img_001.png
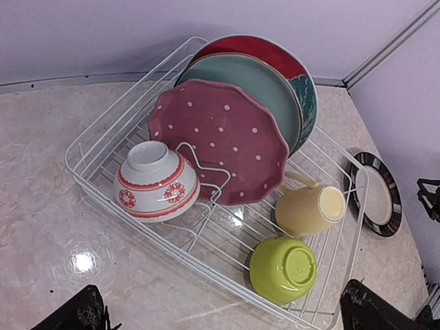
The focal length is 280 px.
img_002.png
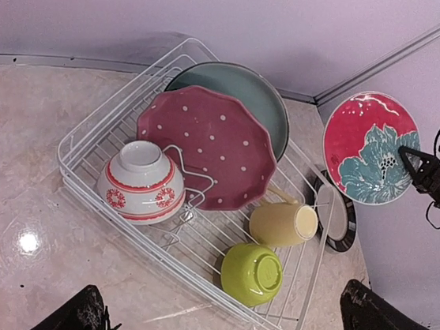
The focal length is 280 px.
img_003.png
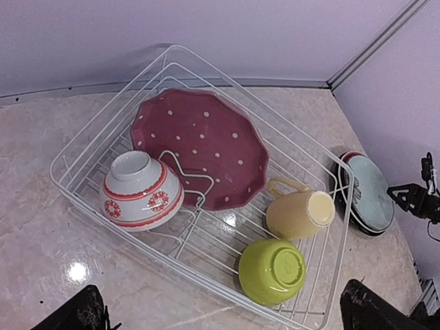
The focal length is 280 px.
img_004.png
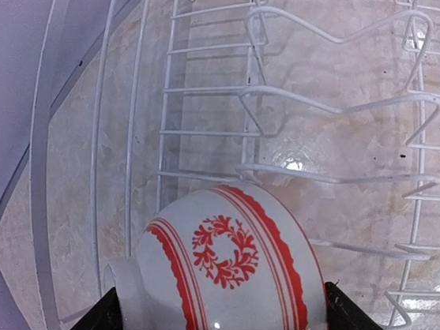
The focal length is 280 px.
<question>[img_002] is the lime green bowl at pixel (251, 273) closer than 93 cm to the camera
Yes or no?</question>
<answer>yes</answer>
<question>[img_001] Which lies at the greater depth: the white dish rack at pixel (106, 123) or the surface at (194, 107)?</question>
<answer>the white dish rack at pixel (106, 123)</answer>
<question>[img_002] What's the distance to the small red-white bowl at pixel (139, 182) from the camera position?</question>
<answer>~29.2 cm</answer>
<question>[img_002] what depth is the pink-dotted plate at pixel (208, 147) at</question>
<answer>~36.8 cm</answer>
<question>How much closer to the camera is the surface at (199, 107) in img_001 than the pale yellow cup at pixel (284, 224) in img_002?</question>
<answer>8.4 cm</answer>
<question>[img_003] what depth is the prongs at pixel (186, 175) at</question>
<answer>~38.5 cm</answer>
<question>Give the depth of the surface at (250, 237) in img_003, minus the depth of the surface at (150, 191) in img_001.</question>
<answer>16.8 cm</answer>
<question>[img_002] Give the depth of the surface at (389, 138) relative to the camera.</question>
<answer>~47.0 cm</answer>
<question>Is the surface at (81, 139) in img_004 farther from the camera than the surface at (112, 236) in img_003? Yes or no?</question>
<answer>no</answer>
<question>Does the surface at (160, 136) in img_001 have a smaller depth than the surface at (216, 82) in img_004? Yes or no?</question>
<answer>no</answer>
